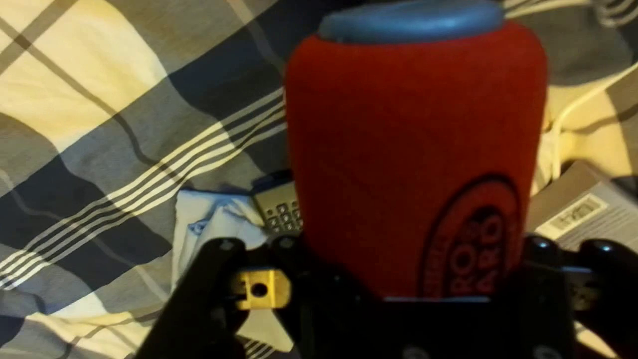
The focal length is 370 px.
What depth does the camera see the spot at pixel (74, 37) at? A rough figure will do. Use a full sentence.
The image puts the spot at pixel (74, 37) at a depth of 29 cm.
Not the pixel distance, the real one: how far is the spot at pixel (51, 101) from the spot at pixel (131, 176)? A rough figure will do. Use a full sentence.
The distance from the spot at pixel (51, 101) to the spot at pixel (131, 176) is 9 cm.
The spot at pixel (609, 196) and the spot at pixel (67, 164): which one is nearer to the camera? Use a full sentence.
Between the spot at pixel (609, 196) and the spot at pixel (67, 164), the one more in the foreground is the spot at pixel (609, 196).
